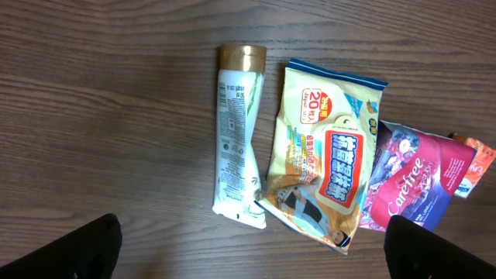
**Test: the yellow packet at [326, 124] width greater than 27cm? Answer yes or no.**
No

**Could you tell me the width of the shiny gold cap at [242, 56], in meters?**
About 0.024m.

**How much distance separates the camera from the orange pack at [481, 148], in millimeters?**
Roughly 323mm.

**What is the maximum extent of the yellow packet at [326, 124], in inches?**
I'd say 7.4in.

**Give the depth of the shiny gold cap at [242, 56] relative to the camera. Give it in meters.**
About 0.244m from the camera.

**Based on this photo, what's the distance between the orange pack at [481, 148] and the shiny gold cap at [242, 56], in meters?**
My estimate is 0.331m.

